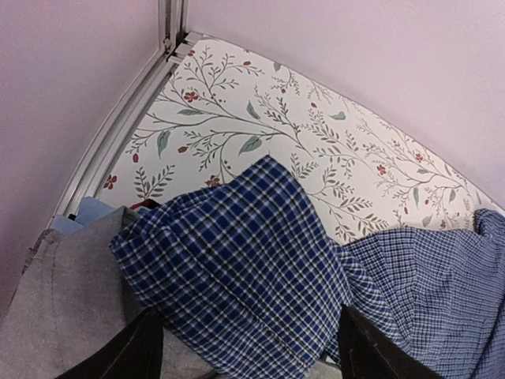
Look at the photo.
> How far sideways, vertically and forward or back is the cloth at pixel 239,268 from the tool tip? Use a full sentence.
For the tool tip to get to the cloth at pixel 239,268, move it 0.2 in to the left, 0.5 in up and 0.7 in forward.
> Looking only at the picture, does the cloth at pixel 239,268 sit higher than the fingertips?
Yes.
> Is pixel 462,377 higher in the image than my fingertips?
No.
